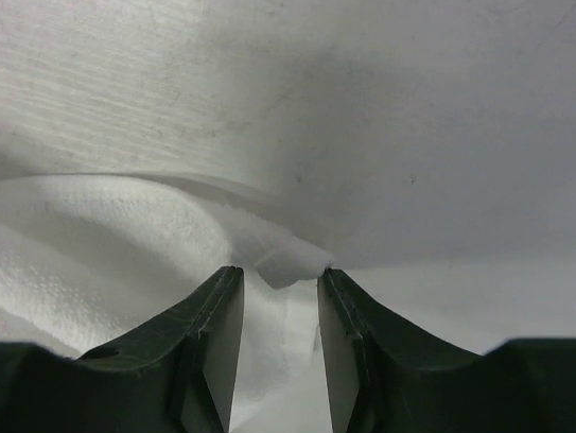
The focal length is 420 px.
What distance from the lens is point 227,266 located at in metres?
0.138

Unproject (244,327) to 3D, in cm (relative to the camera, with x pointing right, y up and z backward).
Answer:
(-1.9, -4.7, -17.7)

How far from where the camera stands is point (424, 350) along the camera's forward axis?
0.072 meters

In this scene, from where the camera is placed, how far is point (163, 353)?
6.8cm

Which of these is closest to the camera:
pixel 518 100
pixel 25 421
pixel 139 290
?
pixel 25 421

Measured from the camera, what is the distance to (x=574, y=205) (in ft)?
0.397

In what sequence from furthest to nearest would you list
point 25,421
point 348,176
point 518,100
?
1. point 348,176
2. point 518,100
3. point 25,421

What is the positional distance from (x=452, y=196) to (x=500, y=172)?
0.014 m

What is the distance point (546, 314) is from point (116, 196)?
0.547 feet

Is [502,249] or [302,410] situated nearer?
[502,249]

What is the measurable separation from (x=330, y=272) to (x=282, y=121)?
2.04 inches

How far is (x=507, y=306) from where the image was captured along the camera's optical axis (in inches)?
6.43

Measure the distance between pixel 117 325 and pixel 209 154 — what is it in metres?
0.071

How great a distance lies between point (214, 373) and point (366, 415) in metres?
0.040

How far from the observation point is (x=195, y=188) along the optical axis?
126mm

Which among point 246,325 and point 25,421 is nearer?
point 25,421

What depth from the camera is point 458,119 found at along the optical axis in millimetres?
102

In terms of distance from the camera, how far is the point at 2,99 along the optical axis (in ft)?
0.347

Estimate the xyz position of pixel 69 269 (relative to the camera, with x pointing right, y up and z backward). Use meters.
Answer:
(-0.073, -0.017, -0.137)

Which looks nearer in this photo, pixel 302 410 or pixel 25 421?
pixel 25 421

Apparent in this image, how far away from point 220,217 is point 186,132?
0.031 m

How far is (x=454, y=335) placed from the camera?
7.25 inches

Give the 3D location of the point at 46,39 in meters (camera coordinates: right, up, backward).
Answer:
(-0.055, 0.040, -0.093)
